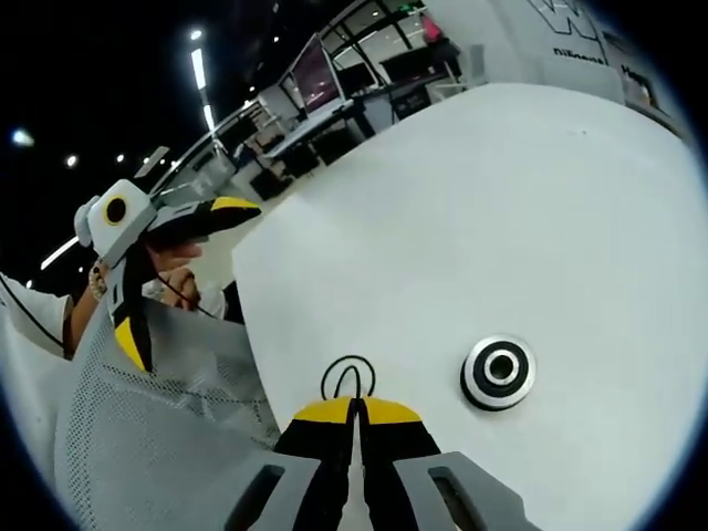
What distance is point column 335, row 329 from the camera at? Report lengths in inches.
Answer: 7.6 inches.
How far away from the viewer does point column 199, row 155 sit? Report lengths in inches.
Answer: 141.5 inches.
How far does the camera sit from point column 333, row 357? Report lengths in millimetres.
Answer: 176 millimetres.
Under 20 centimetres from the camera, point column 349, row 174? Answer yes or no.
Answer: No.
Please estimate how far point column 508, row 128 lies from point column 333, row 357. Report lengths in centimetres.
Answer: 43.8 centimetres.
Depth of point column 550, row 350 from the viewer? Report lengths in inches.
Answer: 4.0 inches.
